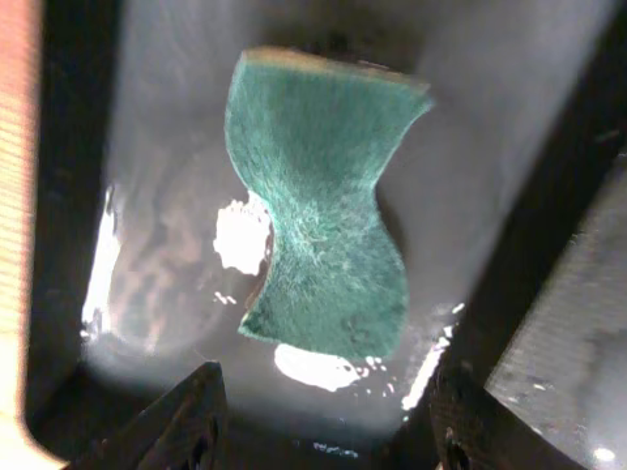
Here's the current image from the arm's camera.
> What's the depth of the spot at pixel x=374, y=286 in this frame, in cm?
16.5
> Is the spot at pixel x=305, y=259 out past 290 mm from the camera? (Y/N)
N
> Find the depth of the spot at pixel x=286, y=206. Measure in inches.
6.2
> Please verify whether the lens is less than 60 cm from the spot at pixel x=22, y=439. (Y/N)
Y
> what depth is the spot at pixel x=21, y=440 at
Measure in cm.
24.9
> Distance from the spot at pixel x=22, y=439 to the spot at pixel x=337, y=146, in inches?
9.9
